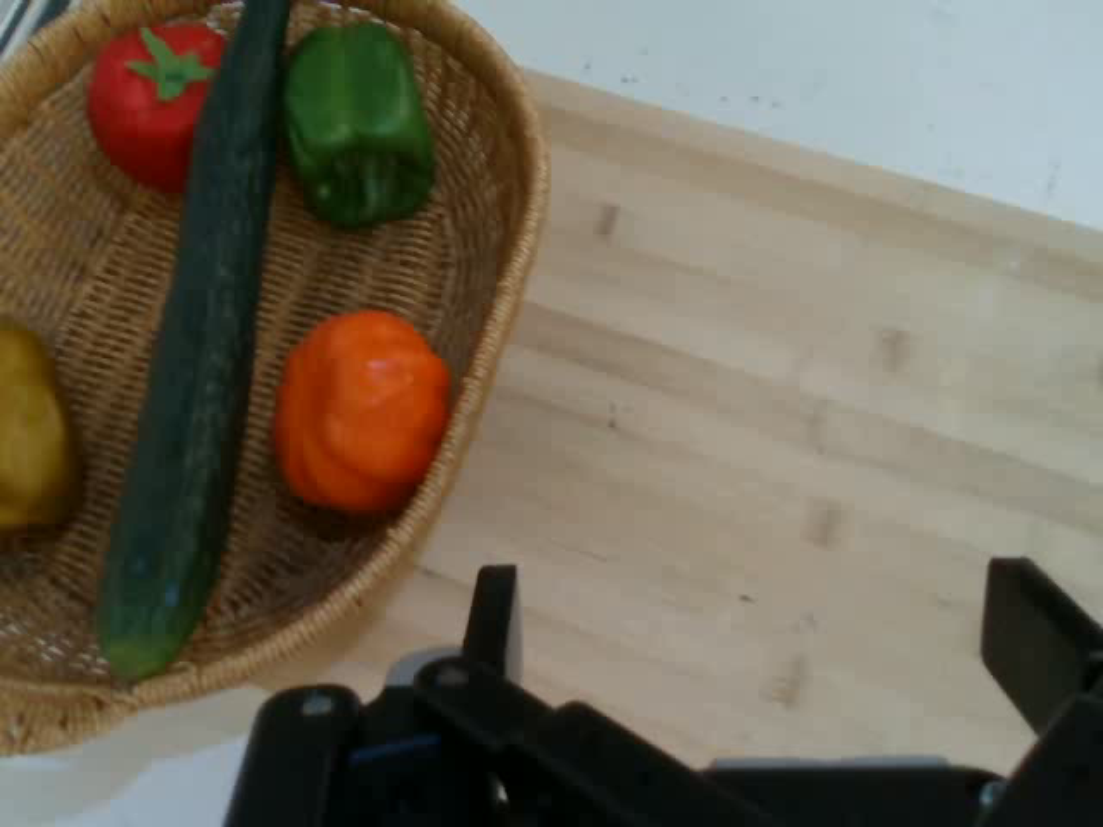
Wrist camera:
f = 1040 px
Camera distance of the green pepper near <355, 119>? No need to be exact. About 0.47 m.
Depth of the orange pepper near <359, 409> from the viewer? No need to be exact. About 0.40 m.
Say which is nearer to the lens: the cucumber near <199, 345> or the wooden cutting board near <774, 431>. The cucumber.
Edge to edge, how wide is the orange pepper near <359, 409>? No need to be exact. About 0.07 m.
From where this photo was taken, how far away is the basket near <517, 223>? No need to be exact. About 0.46 m.
